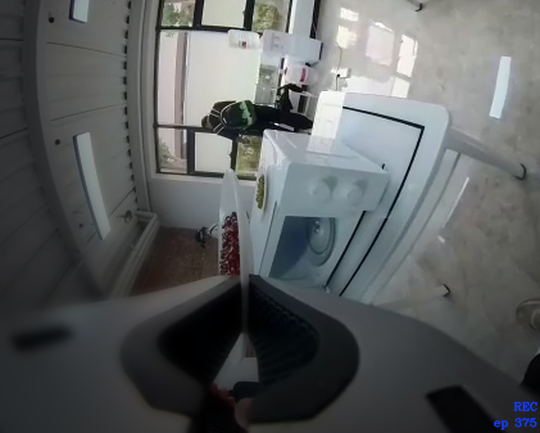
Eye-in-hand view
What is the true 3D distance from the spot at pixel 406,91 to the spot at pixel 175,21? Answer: 3.40 meters
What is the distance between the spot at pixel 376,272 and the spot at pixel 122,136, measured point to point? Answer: 3.49 meters
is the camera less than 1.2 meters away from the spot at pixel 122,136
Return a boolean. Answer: false
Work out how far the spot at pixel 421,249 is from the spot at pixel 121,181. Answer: 3.75 meters
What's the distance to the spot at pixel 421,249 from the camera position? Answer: 1.05 meters
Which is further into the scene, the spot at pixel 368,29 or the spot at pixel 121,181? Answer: the spot at pixel 121,181
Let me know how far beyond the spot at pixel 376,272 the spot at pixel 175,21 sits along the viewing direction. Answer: 1.43 meters
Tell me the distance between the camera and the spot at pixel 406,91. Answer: 1.05 meters
